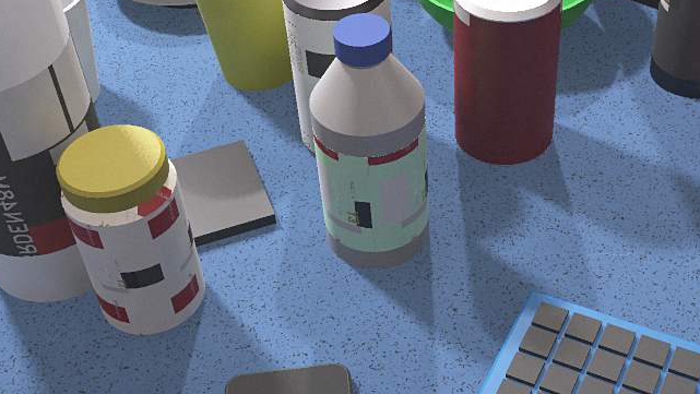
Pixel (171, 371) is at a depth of 58.2 centimetres.
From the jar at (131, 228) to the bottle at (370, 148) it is 13.2 centimetres.
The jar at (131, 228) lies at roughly 53.7 centimetres from the camera.
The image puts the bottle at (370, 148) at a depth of 55.7 centimetres.
